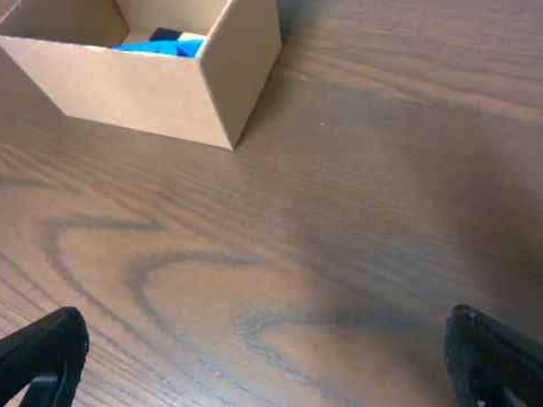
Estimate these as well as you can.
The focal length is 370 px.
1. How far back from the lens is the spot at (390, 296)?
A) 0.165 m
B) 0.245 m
B) 0.245 m
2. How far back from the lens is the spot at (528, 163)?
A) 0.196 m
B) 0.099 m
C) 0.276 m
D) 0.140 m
C) 0.276 m
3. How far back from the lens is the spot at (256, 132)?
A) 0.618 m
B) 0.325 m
B) 0.325 m
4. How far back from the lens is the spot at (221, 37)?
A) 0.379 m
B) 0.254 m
B) 0.254 m
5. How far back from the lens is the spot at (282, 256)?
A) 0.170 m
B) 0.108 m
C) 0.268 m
C) 0.268 m
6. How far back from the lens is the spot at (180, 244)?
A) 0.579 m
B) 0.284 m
B) 0.284 m
